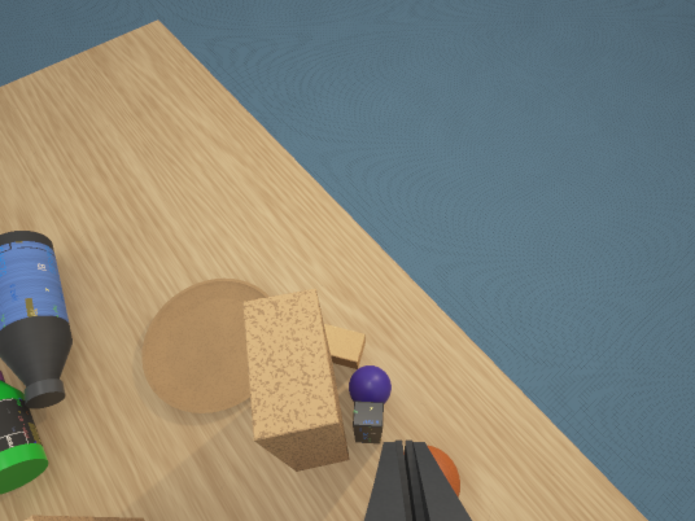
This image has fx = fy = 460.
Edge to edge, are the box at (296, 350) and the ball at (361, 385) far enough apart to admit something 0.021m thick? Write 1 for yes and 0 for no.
0

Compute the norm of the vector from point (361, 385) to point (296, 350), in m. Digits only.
0.144

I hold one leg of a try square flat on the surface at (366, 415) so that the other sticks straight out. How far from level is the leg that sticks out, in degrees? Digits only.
90

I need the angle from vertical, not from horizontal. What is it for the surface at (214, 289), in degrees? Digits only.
65

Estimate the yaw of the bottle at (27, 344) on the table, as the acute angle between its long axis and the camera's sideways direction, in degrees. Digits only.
64

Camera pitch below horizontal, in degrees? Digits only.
60

